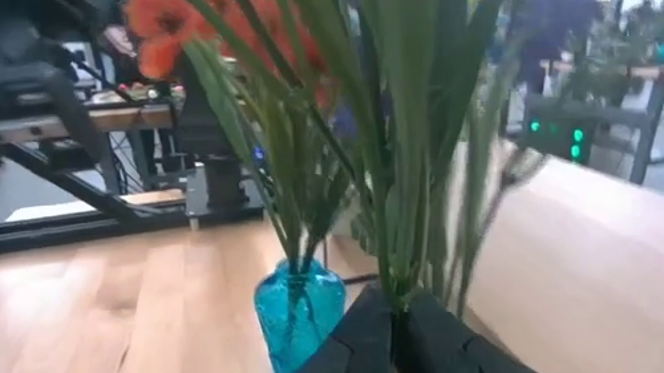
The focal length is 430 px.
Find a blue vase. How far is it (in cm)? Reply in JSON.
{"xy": [298, 324], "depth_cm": 32.0}
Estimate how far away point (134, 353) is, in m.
0.379
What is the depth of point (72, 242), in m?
0.586
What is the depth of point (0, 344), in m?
0.396
